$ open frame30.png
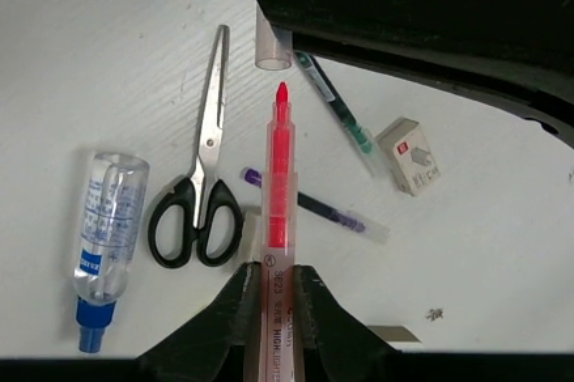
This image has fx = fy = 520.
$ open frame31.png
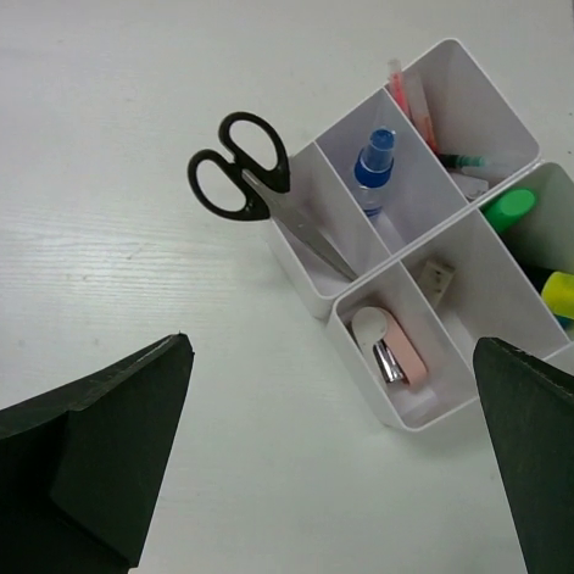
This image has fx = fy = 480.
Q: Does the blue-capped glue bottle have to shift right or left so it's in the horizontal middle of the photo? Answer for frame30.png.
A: Right.
